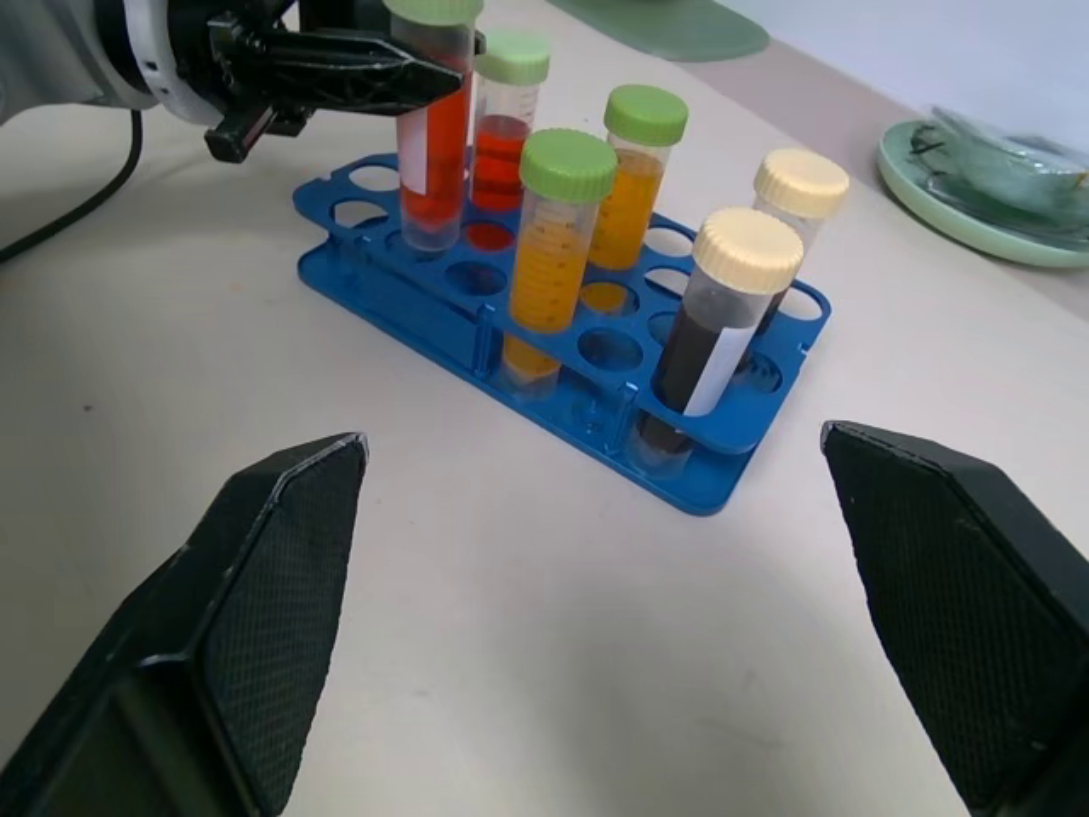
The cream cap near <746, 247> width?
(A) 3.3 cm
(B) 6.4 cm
A
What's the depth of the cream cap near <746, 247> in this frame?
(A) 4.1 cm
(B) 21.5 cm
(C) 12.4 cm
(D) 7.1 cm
B
